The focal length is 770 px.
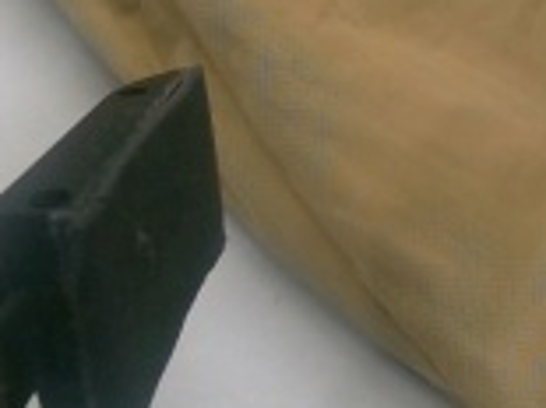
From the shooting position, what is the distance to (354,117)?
0.167 meters

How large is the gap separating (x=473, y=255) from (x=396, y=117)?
35mm

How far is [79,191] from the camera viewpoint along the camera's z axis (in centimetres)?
8.1

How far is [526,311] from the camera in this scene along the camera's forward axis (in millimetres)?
158

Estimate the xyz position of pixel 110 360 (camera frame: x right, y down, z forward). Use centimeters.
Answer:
(-1.6, 1.6, 8.4)

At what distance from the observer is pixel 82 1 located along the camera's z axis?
212 millimetres

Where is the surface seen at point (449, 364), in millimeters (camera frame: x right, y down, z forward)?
(38, 35, 162)

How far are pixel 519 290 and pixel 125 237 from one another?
0.331 ft

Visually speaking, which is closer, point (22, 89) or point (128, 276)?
point (128, 276)

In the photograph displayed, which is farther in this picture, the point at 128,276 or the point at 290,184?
the point at 290,184

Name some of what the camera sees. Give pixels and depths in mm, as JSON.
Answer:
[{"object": "cloth", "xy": [456, 142], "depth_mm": 166}]

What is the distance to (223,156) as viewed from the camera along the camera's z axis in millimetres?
192

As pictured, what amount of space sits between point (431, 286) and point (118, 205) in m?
0.092

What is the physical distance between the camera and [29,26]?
0.771 feet

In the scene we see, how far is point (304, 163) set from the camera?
0.169m

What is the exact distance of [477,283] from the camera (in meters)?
0.159

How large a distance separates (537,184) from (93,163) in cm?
11.1
